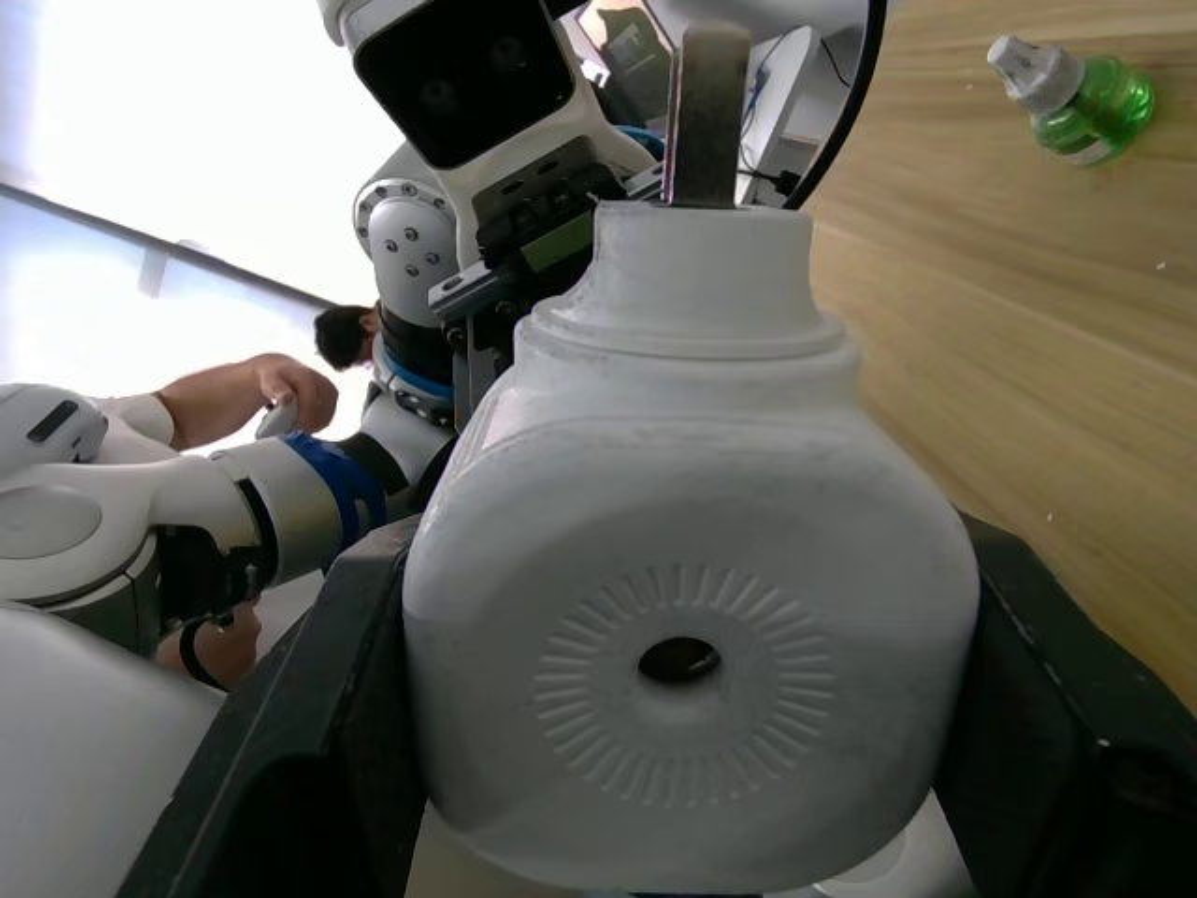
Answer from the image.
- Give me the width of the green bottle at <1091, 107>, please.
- 4.5 cm.
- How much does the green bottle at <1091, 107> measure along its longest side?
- 6.4 cm.
